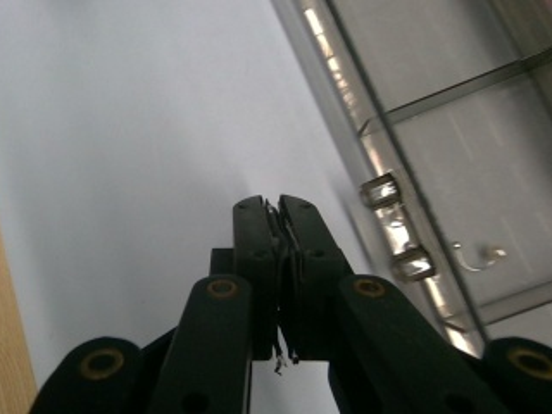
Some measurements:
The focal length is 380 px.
| direct distance pixel 428,190–the box at 480,173 | 20 millimeters |
| the box at 480,173 z distance from camera | 143 millimeters |
| pixel 38,288 depth | 135 millimeters |
| Distance (pixel 161,332, pixel 25,61) | 125 millimeters |
| lens-to-pixel 185,288 distance | 136 millimeters |
